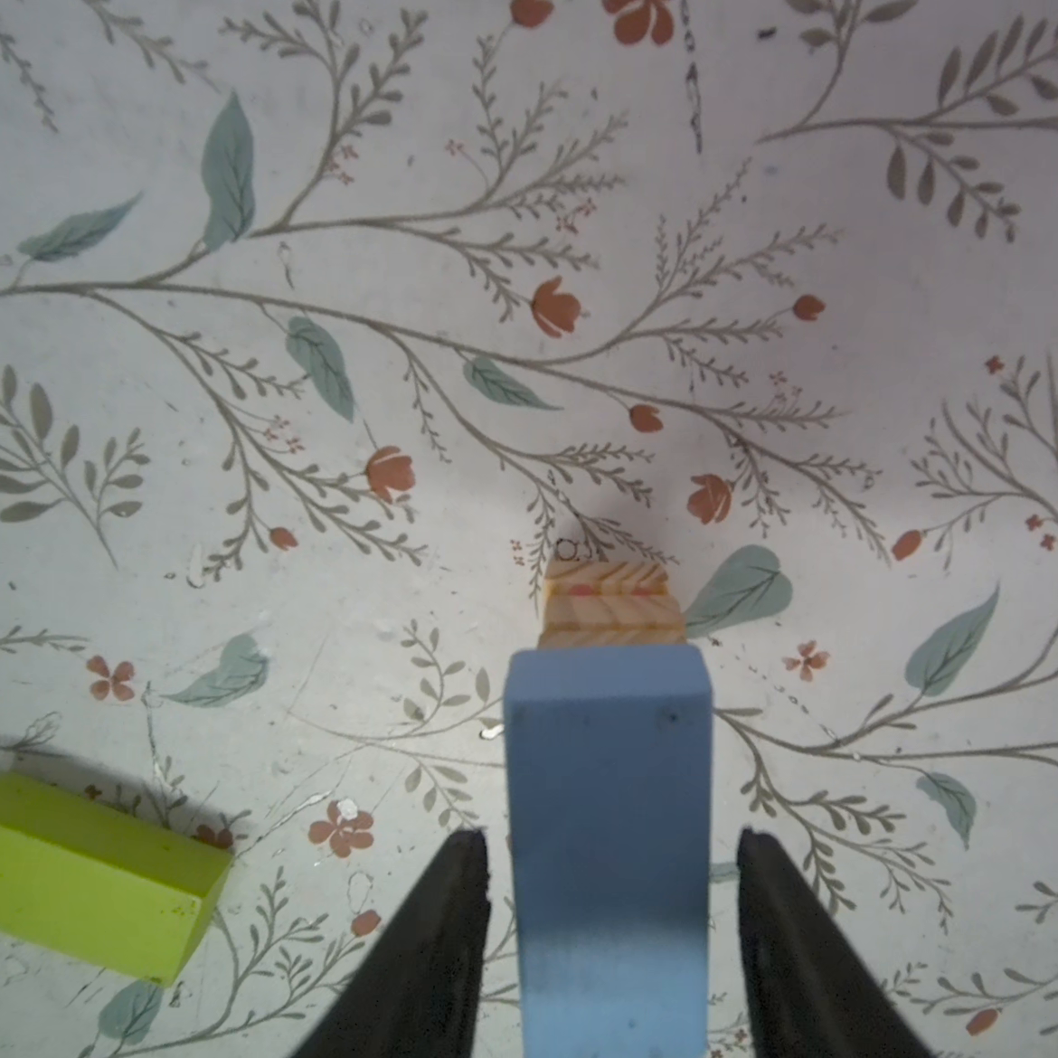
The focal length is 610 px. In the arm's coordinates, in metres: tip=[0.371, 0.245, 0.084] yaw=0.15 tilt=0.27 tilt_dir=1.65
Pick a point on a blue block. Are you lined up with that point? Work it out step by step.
Blue block: pixel (609, 746)
Where the gripper would land: (605, 870)
Gap right in the image ≈ 0.001 m
Gap up in the image ≈ 0.025 m
Image right, in the arm's axes = (cos(yaw), sin(yaw)) = (cos(0.15), sin(0.15)) = (0.989, 0.149)
Image up, in the arm's axes = (-sin(yaw), cos(yaw)) = (-0.149, 0.989)
Move = gap right × image right + gap up × image up = 0.001 × (0.989, 0.149) + 0.025 × (-0.149, 0.989) = (-0.003, 0.025) m
Target = tip + move = (0.371, 0.245) + (-0.003, 0.025) = (0.368, 0.270) m
Length of the move = √((-0.003)² + 0.025²) = 0.025 m
Lined up (within 0.02 m)? 0.025 ≥ 0.02, so no
